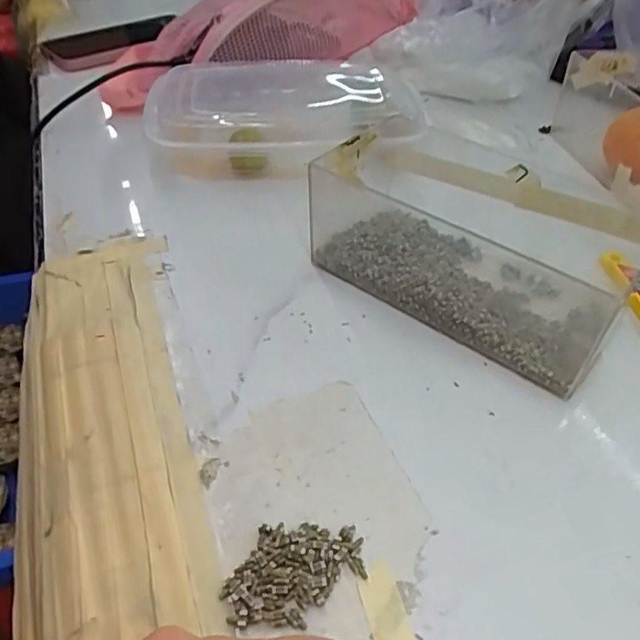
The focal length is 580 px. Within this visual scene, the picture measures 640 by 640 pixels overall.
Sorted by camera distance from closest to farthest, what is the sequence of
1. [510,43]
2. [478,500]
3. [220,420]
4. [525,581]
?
1. [525,581]
2. [478,500]
3. [220,420]
4. [510,43]

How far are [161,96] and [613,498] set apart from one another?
17.05 inches

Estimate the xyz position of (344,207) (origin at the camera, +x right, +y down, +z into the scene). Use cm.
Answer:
(1.6, -7.4, 38.1)

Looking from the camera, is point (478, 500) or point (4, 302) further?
point (4, 302)

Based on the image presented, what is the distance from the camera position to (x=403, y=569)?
0.772ft

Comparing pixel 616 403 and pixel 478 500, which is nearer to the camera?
pixel 478 500

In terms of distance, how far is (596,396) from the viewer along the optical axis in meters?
0.30

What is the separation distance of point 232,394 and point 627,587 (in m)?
0.19

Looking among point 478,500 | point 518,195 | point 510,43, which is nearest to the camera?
point 478,500

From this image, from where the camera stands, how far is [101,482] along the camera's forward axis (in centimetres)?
25.1

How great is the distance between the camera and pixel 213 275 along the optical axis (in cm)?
37.1

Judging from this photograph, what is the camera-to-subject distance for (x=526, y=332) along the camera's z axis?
0.32 m

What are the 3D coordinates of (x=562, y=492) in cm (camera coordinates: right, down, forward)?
(10.9, 7.8, 26.2)

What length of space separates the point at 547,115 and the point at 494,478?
37.4cm

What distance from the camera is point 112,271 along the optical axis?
359 millimetres

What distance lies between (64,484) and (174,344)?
3.67 inches

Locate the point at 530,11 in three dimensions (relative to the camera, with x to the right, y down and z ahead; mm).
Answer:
(178, -261, 482)

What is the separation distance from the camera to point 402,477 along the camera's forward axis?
0.872 ft

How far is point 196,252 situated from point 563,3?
1.223 feet

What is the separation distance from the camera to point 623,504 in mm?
257

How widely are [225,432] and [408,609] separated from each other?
11.2 centimetres

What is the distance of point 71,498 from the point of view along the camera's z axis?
0.25m

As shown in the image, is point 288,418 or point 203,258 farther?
point 203,258
